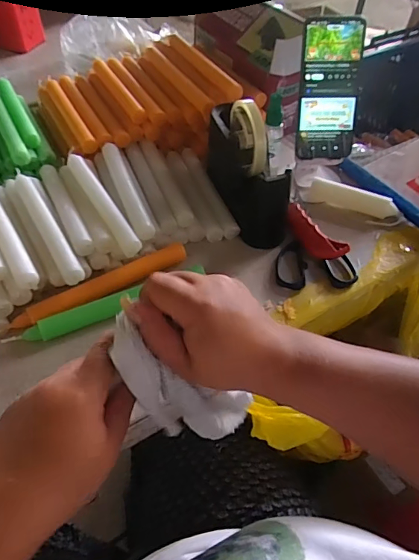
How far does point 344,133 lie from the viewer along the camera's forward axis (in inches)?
22.47

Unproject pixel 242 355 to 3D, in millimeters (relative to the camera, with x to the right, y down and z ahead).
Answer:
(22, 49, 283)

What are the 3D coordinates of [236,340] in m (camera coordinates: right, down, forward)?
(0.018, 0.039, 0.280)

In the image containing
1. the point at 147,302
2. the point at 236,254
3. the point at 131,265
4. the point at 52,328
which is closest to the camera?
the point at 147,302

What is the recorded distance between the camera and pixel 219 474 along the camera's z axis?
511mm

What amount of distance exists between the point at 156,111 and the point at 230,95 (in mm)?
108

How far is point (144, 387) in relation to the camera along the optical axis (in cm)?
28.6

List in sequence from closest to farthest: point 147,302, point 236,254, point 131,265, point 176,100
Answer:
point 147,302, point 131,265, point 236,254, point 176,100

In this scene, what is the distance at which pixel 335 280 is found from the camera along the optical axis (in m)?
0.521

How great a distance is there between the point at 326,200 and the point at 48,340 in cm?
41.0

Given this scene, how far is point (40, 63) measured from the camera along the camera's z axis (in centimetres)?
89.8

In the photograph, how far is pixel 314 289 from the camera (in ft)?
1.686

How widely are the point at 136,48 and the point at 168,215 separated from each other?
478mm

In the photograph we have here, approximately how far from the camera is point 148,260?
1.664 feet

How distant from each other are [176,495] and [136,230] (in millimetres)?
321

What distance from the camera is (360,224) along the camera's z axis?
59.1 cm

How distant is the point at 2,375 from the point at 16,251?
0.429ft

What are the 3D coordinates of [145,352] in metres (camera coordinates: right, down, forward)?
(-0.042, 0.047, 0.282)

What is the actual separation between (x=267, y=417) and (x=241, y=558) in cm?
21.3

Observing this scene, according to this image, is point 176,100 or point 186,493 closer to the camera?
point 186,493

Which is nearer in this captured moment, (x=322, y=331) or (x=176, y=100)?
(x=322, y=331)

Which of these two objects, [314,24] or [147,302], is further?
[314,24]

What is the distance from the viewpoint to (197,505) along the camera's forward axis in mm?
495
